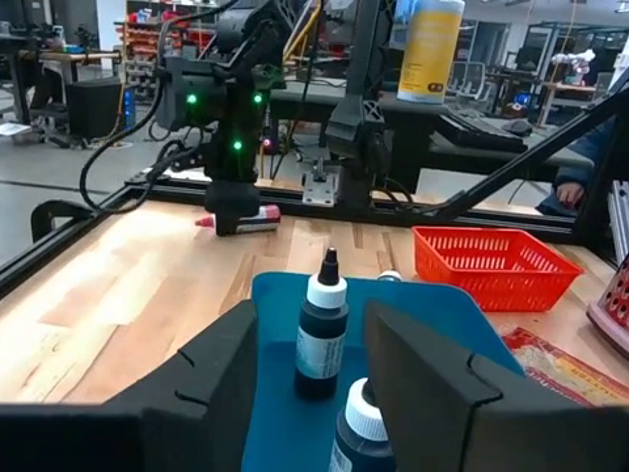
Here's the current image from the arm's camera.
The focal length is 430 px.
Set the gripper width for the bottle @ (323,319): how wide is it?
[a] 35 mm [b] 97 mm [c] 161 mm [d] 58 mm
[a] 35 mm
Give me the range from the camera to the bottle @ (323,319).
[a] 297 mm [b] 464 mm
[a] 297 mm
